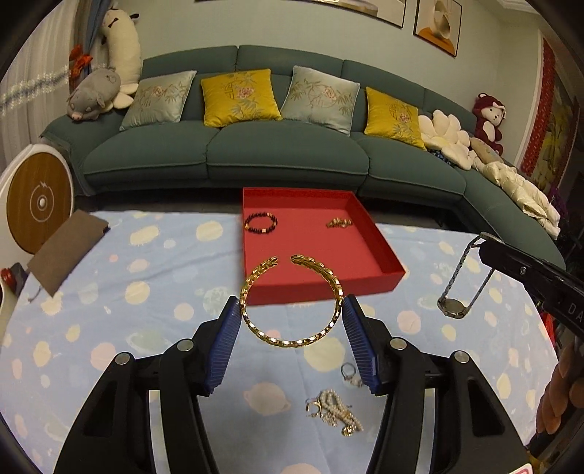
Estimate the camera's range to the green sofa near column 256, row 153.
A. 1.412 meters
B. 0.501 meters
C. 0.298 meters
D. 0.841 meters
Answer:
D.
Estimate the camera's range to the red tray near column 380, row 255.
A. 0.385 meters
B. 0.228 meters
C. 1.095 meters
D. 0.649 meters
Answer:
A.
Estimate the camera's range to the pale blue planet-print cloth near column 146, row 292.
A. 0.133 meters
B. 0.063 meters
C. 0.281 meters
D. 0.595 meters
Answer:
C.
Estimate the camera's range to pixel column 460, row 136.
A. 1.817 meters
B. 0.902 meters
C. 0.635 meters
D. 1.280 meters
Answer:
D.
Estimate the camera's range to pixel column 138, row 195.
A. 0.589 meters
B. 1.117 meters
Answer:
B.
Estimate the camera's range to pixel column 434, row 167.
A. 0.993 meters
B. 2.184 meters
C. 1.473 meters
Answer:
A.
